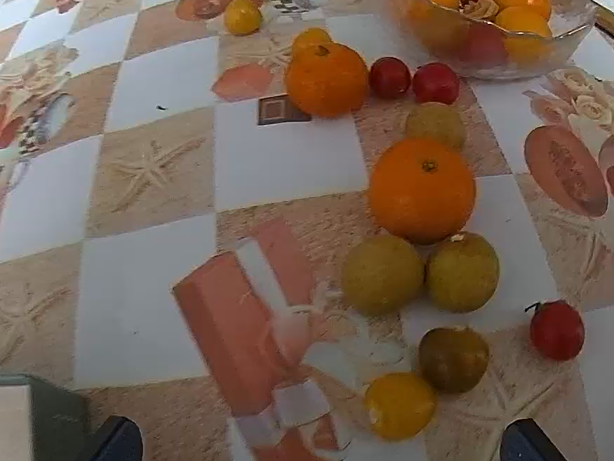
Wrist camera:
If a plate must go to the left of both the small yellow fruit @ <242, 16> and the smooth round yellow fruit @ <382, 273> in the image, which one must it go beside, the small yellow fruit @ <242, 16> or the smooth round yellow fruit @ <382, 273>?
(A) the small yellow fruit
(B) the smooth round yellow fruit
A

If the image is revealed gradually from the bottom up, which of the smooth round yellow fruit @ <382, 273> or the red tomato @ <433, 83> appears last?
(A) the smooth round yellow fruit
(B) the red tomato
B

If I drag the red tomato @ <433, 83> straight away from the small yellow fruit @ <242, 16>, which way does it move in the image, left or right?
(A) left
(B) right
B

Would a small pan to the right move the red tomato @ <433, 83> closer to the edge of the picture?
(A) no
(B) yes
A

